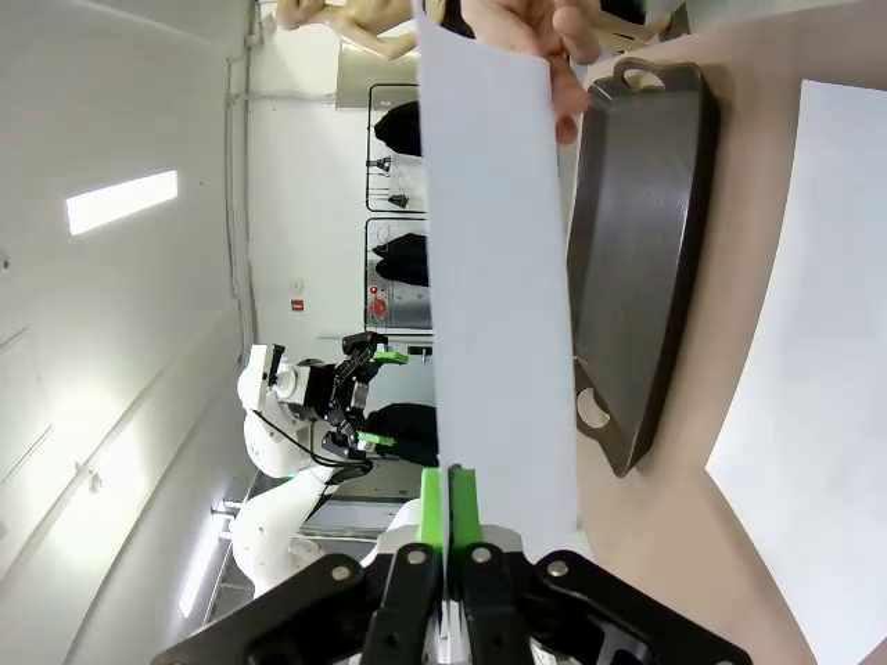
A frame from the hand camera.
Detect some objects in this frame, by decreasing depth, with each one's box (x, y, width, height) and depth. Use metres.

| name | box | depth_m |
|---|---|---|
| metal wire rack | [363, 216, 69, 122] | 4.343 |
| metal wire rack | [365, 83, 62, 132] | 3.803 |
| black metal tray | [568, 58, 151, 419] | 0.446 |

